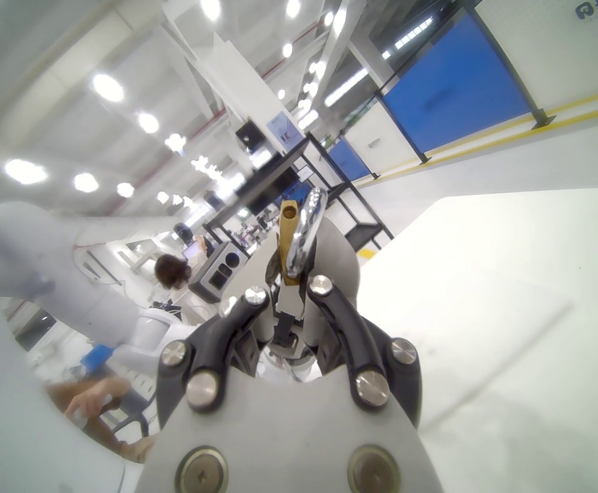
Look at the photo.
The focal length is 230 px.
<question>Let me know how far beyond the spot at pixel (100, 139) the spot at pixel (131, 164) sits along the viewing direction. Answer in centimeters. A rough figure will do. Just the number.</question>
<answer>85</answer>
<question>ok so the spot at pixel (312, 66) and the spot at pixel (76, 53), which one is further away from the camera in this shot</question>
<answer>spot at pixel (312, 66)</answer>
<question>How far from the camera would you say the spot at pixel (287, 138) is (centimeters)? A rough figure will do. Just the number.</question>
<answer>309</answer>
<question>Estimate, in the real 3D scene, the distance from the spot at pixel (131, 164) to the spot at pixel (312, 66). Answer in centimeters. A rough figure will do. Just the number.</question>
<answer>426</answer>
